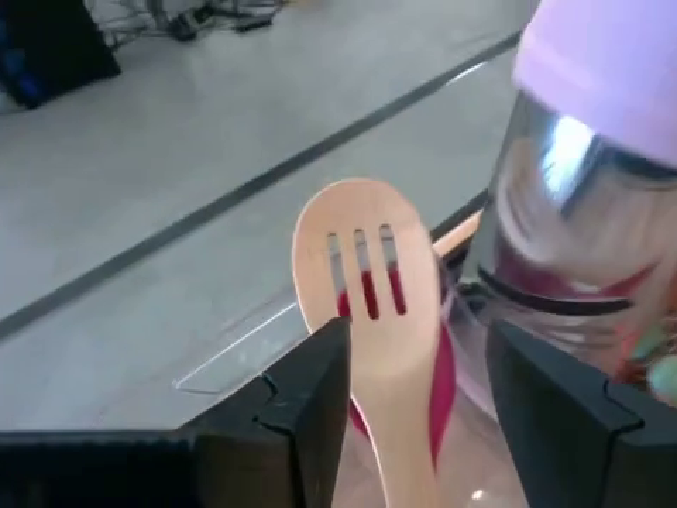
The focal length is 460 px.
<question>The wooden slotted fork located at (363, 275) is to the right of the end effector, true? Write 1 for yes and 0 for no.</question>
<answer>0</answer>
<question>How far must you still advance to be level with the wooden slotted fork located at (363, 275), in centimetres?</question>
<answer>8.6</answer>
